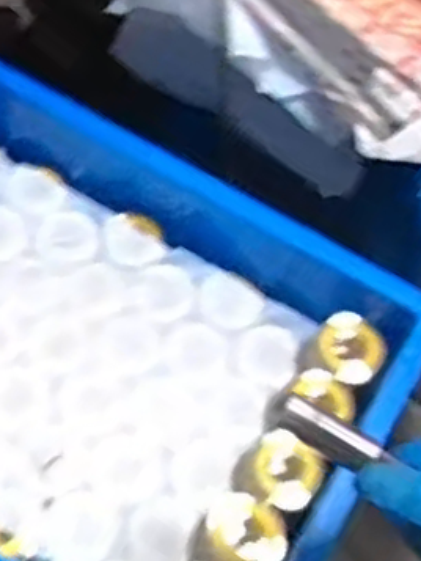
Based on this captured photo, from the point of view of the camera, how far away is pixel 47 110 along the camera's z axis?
581 mm

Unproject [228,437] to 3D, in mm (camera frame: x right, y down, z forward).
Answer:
(10, 92, 572)

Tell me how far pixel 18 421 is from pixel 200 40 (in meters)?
0.27

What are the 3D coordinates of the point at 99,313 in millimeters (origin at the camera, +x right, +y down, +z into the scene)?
(-70, 21, 589)

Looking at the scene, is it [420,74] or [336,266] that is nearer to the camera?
[336,266]

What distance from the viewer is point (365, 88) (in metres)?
0.59

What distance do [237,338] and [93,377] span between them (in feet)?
0.30

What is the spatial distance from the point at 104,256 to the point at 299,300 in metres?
0.13

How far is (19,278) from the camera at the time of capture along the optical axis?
1.942 feet

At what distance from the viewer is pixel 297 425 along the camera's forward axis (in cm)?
37.0

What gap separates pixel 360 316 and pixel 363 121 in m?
0.12

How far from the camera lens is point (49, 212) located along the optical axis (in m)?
0.61

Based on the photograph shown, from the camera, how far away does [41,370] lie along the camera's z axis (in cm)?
57.3

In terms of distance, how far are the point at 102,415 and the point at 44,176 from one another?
0.545 ft

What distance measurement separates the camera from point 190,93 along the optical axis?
2.176ft

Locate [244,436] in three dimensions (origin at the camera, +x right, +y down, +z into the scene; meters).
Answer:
(0.019, 0.091, 0.574)

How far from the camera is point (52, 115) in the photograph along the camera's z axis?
581 millimetres

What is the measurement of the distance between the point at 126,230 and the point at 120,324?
0.217ft

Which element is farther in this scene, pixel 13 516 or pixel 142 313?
pixel 142 313

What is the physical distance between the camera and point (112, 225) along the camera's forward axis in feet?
2.01
